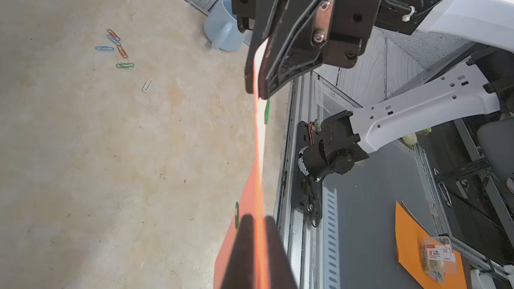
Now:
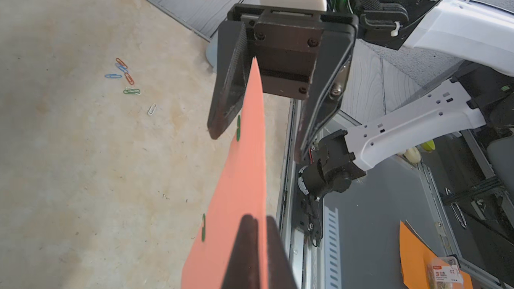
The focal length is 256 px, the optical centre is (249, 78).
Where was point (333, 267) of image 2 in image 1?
[332, 247]
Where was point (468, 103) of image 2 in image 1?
[485, 87]
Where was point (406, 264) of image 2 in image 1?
[401, 243]
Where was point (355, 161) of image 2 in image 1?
[359, 143]
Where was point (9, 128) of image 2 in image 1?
out of view
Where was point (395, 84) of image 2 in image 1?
[398, 66]
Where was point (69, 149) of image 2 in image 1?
[58, 125]
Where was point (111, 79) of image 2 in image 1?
[103, 52]
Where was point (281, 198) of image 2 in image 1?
[280, 178]
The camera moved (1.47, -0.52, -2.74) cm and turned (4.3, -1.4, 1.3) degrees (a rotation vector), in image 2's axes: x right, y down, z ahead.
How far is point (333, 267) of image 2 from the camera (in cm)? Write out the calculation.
Match in image 1: (332, 247)
Lens distortion: small, but non-square pixels can throw off triangulation
Estimated depth ≈ 47.9 cm
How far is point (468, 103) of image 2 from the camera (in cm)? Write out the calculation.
Match in image 1: (485, 87)
Lens distortion: small
Without the rotation = (485, 87) rotated by (-4.3, 1.4, -1.3) degrees = (498, 101)
Parallax in x = 498 − 468 = 30 px
Pixels from centre = 498 − 249 = 249 px
Depth = (focal length × move right − pixels from centre × move ahead) ÷ parallax = (256 × 1.47 − 249 × (-2.74)) ÷ 30 = (376.32 − (-682.26)) ÷ 30 = 1058.58 ÷ 30 = 35.3 cm
